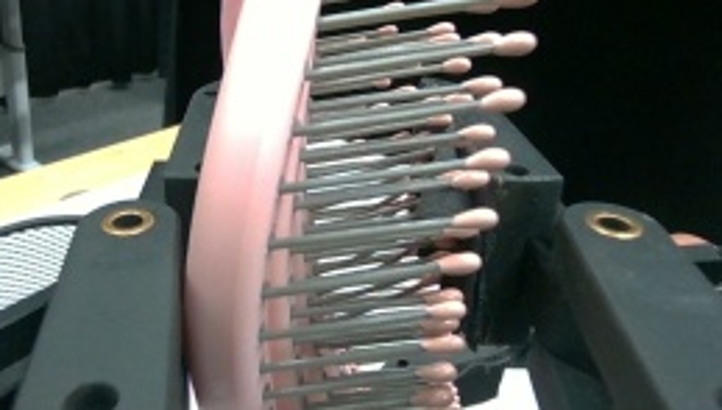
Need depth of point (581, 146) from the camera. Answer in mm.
1137 mm
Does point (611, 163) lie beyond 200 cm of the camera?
no
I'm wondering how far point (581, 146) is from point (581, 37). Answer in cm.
19.4 cm
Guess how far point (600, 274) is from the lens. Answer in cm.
7.4 cm
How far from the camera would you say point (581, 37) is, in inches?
42.4 in
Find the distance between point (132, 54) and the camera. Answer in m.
2.369 m
